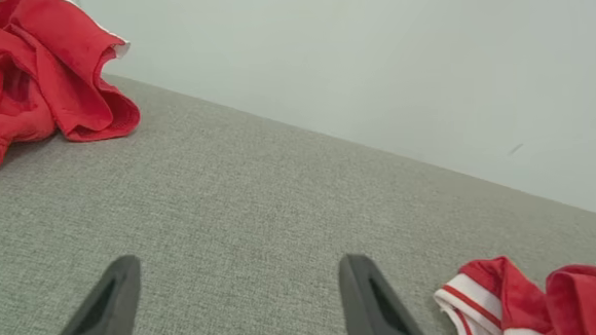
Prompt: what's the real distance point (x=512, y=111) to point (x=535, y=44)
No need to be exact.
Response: approximately 8 centimeters

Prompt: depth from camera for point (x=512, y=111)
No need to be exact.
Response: approximately 65 centimeters

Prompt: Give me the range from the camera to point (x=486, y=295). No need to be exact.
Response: approximately 26 centimeters

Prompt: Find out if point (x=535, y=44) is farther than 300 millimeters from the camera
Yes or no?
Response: yes

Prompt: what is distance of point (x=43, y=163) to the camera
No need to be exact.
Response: approximately 28 centimeters

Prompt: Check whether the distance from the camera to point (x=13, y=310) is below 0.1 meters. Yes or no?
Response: no

